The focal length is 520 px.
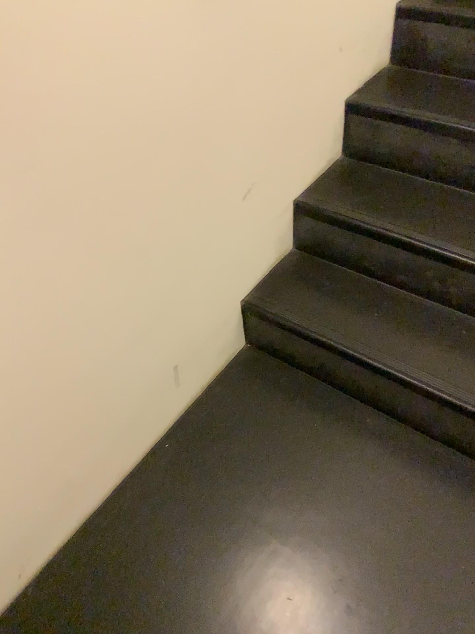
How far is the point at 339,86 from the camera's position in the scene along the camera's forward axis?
4.66ft

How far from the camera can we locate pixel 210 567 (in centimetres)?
114

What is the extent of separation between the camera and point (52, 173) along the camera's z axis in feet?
2.57

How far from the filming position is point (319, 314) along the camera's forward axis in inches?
54.4

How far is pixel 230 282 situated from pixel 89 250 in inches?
20.3

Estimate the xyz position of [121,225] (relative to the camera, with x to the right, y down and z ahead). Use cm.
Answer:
(-21, -15, 95)

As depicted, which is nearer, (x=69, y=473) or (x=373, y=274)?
(x=69, y=473)

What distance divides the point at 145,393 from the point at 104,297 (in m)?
0.33

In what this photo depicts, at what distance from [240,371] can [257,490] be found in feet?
1.18

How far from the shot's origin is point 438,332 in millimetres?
1298

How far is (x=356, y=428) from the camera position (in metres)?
1.34

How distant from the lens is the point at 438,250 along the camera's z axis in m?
1.28

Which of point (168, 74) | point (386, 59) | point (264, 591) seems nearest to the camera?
point (168, 74)

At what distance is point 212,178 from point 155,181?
18 centimetres

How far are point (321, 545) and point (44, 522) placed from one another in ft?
1.96

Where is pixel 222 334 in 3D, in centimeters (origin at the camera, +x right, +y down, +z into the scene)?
(-4, 7, 145)

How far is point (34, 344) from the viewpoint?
2.92ft

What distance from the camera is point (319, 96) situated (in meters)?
1.35

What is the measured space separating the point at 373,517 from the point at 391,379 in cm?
32

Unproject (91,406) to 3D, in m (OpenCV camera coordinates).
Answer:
(-0.30, 0.20, 1.09)

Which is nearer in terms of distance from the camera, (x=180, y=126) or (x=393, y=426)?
(x=180, y=126)

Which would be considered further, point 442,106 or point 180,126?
point 442,106

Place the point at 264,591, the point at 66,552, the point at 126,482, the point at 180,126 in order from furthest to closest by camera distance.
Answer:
the point at 126,482
the point at 66,552
the point at 264,591
the point at 180,126
